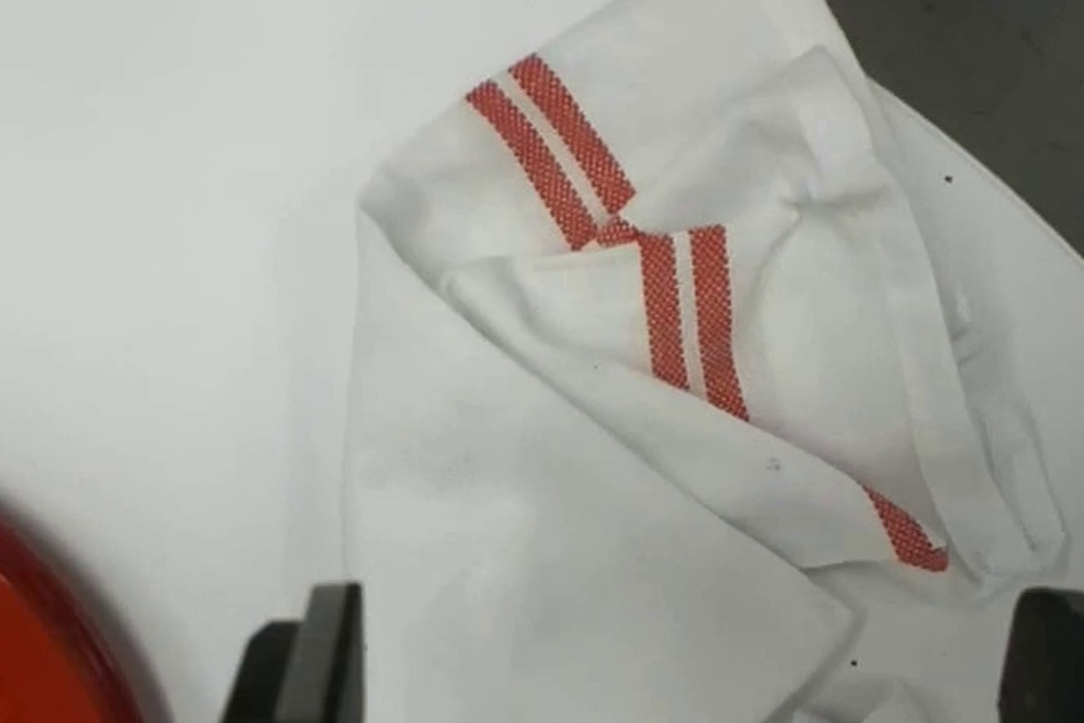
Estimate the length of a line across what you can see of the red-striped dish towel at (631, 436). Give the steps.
True size ~ 20.5 cm
Opposite edges: (428, 126), (796, 688)
Apparent size = sqrt((796 - 428)**2 + (688 - 126)**2) = 672 px
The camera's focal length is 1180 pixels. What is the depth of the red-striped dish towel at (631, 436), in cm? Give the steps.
Depth = focal length * true size / apparent size = 1180 * 20.5 / 672 = 36.0 cm
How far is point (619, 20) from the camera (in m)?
0.326
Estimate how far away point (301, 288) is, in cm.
36.4
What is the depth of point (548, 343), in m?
0.361
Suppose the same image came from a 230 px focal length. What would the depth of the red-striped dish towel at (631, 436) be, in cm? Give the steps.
Depth = focal length * true size / apparent size = 230 * 20.5 / 672 = 7.0 cm
